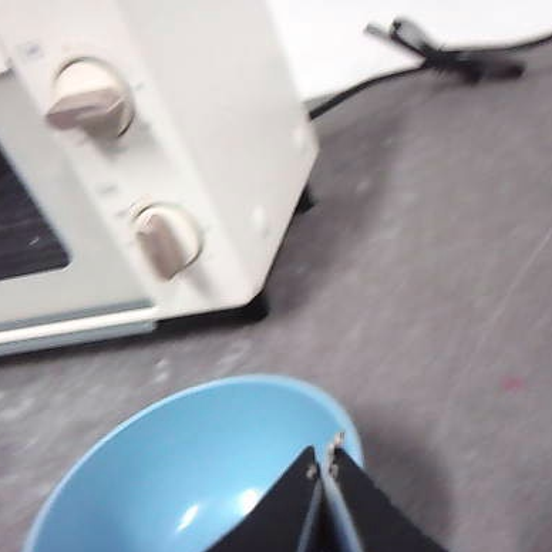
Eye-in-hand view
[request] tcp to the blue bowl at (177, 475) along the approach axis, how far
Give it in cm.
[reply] Around 12.1 cm forward.
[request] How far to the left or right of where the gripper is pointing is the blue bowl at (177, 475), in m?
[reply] I'd say 0.062 m left.
